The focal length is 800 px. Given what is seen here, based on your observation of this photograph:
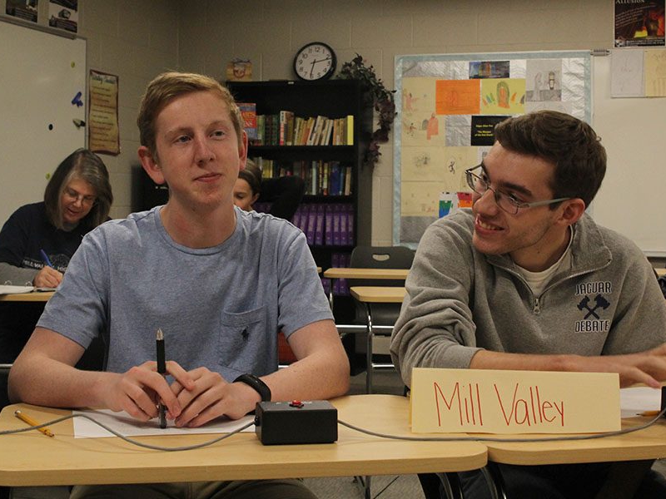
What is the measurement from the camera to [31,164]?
465 cm

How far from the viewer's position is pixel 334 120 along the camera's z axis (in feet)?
19.0

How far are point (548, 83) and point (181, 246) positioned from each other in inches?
184

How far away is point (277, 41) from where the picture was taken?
611cm

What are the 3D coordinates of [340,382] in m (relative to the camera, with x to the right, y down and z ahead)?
(0.01, 0.24, 1.43)

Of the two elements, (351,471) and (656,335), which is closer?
(351,471)

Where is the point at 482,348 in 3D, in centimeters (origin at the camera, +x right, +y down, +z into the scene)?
(29, 19, 156)

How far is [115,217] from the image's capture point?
5429 millimetres

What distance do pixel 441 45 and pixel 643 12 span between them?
1410 mm

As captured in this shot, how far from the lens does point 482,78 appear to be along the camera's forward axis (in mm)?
5785

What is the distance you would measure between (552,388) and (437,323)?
0.30 metres

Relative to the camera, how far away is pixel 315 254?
5.99m

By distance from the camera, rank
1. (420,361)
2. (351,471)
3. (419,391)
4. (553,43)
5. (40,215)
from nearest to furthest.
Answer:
1. (351,471)
2. (419,391)
3. (420,361)
4. (40,215)
5. (553,43)

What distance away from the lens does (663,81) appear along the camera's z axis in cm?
551

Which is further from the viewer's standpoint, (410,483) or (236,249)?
(410,483)

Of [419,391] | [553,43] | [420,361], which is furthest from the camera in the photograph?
[553,43]

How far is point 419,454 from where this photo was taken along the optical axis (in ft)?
3.48

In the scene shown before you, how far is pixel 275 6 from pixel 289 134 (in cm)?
106

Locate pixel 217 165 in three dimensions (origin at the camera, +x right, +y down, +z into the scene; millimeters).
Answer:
(-224, -164, 1551)

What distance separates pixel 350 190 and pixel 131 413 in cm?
467

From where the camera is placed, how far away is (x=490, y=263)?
159 centimetres

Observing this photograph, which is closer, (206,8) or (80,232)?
(80,232)

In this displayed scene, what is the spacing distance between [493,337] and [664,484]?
40 cm
